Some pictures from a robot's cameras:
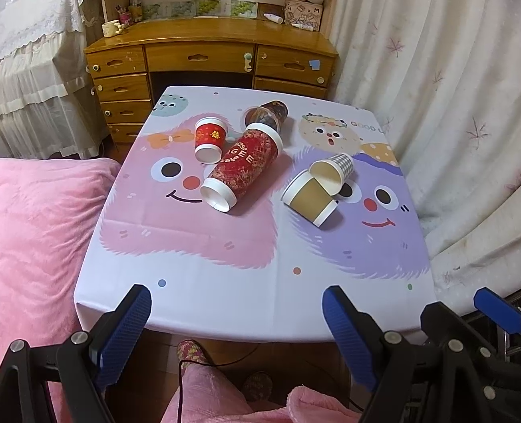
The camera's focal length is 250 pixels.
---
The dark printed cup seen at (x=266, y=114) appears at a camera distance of 493mm.
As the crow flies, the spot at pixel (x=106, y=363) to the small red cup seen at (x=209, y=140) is 453mm.
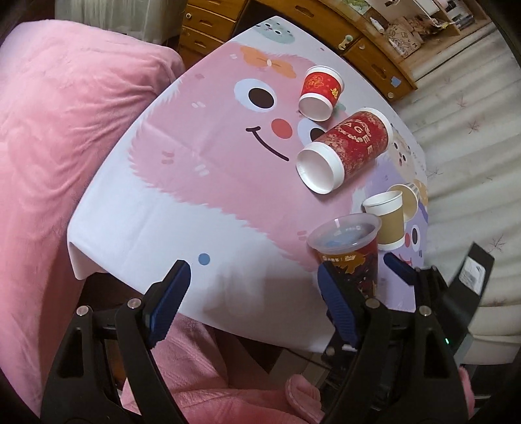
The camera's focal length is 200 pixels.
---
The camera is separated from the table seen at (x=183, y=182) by 213mm.
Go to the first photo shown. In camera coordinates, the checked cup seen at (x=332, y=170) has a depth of 449mm.
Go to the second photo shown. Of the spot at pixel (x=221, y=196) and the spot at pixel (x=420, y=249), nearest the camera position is the spot at pixel (x=221, y=196).
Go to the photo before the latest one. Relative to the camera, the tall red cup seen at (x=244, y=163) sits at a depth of 419mm.
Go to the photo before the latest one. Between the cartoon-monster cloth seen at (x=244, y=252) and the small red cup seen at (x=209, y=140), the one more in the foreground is the cartoon-monster cloth.
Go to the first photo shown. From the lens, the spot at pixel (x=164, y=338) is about 883mm away.
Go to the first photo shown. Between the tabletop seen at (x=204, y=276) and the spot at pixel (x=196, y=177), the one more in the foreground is the tabletop seen at (x=204, y=276).
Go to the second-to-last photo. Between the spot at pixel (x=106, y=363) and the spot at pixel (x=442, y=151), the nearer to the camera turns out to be the spot at pixel (x=106, y=363).
